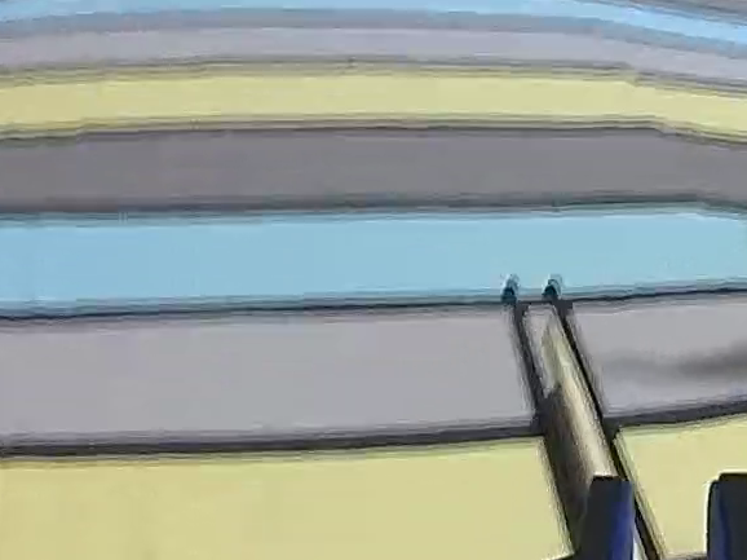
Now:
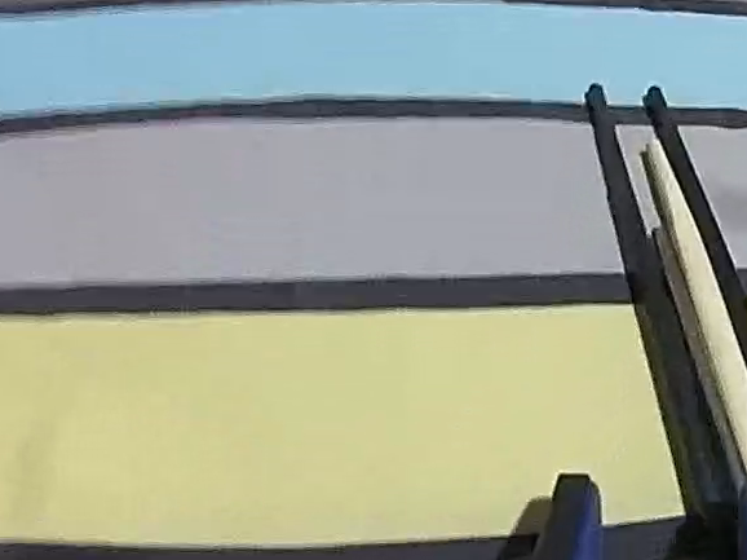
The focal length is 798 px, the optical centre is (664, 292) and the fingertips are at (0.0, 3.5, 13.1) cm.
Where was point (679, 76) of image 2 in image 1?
[574, 265]
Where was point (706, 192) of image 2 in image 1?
[590, 358]
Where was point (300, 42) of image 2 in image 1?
[296, 250]
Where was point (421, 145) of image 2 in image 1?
[388, 333]
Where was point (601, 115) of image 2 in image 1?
[515, 303]
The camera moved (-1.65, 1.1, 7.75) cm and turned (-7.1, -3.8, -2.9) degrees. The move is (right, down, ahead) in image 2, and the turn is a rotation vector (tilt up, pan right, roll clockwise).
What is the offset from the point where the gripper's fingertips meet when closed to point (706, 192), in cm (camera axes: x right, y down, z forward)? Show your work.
Match in image 1: (590, 358)
Lens distortion: small
Corrected for the turn = (590, 358) rotated by (7.1, 3.8, 2.9) degrees = (643, 256)
Disparity in y = 256 - 192 = 64 px
Pixels from centre = 256 - 292 = -36 px
Depth = (focal length * move down - pixels from centre * move ahead) / disparity = (798 * 1.1 - (-36) * 7.75) / 64 = (877.8 - (-279)) / 64 = 1156.8 / 64 = 18.1 cm
Right of the camera = (x - centre x) * depth / focal length = (706 - 664) * 18.1 / 798 = 1.0 cm
Down from the camera = (y - centre y) * depth / focal length = (192 - 292) * 18.1 / 798 = -2.3 cm
From the fingertips = (right, down, depth) - fingertips = (1.0, -2.3, 18.1) - (0.0, 3.5, 13.1) = (1.0, -5.8, 5.0) cm
Between the fingers? no
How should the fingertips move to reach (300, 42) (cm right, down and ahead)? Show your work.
Match in image 1: (296, 250)
Lens distortion: too large to triangulate
Estimated depth ~ 17.7 cm
Right of the camera ~ -9.1 cm
Down from the camera ~ -6.3 cm
From the fingertips = (right, down, depth) - fingertips = (-9.1, -6.3, 17.7) - (0.0, 3.5, 13.1) = (-9.1, -9.8, 4.6) cm
Between the fingers? no
